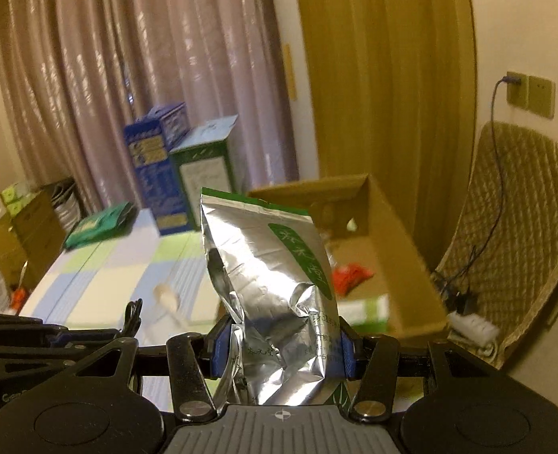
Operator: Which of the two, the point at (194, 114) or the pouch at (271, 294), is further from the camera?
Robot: the point at (194, 114)
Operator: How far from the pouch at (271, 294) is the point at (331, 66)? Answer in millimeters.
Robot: 707 mm
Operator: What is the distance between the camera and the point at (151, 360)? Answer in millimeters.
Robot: 76 mm
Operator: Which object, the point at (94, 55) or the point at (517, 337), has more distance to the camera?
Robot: the point at (94, 55)
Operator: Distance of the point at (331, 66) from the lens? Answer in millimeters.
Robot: 661 mm
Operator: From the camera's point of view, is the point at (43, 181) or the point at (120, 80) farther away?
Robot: the point at (43, 181)
